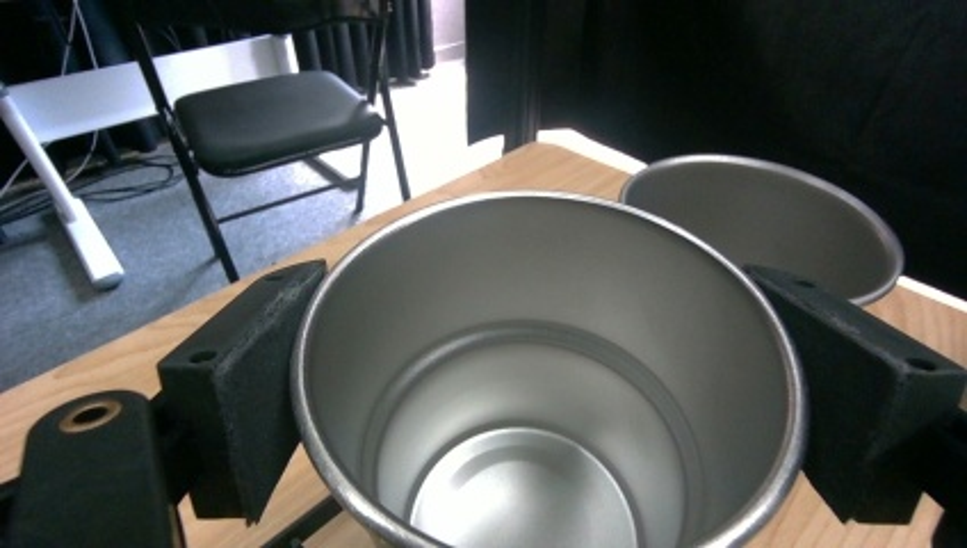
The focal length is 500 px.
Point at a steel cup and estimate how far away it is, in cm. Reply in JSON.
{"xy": [548, 377], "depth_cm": 11.2}
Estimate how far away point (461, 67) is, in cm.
248.4
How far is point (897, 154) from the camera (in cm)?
87.9
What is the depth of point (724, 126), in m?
1.099
